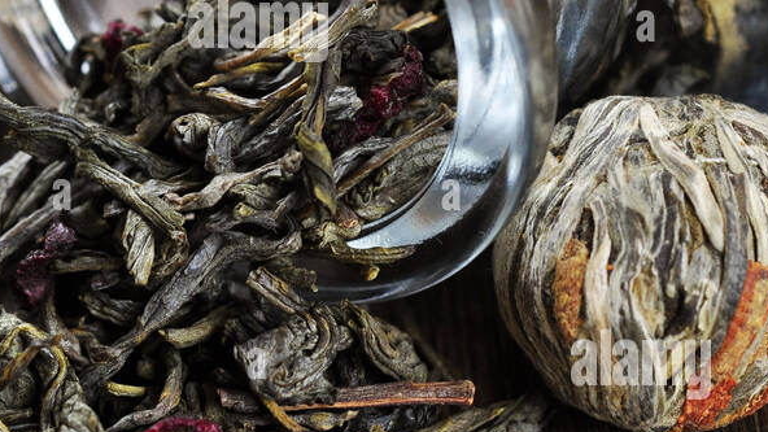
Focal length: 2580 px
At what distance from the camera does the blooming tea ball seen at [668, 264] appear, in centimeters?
17.4 cm
